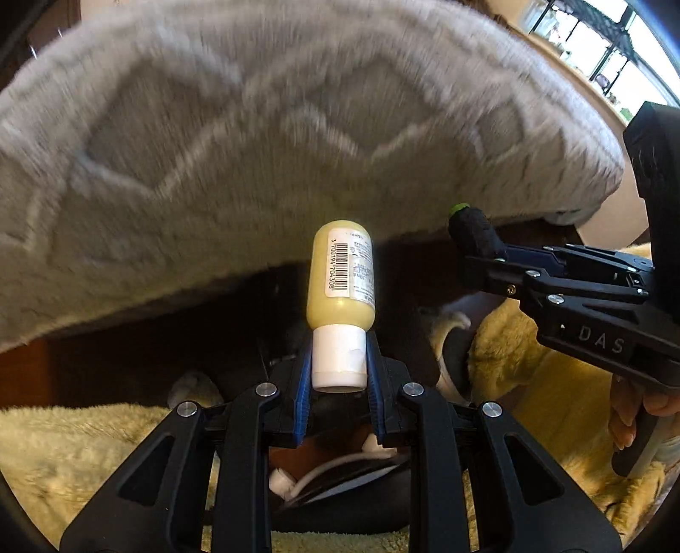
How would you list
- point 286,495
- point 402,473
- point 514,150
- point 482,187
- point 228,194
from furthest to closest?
1. point 286,495
2. point 402,473
3. point 482,187
4. point 514,150
5. point 228,194

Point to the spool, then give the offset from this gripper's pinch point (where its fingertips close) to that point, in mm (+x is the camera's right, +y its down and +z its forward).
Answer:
(472, 228), offset (77, -62, 7)

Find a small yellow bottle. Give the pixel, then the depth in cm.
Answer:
(342, 275), 10.5 cm

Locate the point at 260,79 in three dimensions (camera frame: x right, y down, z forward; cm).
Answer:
(-3.0, -7.3, 7.5)

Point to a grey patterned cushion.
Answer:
(255, 128)

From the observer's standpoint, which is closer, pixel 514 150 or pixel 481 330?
pixel 514 150

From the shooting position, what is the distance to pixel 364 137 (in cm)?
11.2

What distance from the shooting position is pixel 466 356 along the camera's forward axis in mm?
413

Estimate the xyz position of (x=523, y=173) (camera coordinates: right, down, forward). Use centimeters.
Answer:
(16.7, -9.2, 18.4)

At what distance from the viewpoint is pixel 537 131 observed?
0.451 feet

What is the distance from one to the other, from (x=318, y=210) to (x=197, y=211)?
70mm

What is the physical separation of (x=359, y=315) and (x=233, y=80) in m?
0.10

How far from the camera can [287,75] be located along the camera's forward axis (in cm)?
7.7

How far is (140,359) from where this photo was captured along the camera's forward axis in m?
0.35

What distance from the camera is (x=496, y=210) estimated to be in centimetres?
24.6

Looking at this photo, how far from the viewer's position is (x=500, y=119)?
0.12 metres

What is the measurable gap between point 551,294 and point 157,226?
6.74 inches

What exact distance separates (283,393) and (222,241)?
0.330 feet

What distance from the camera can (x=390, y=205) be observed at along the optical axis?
175mm

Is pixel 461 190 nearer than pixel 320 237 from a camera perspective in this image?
No
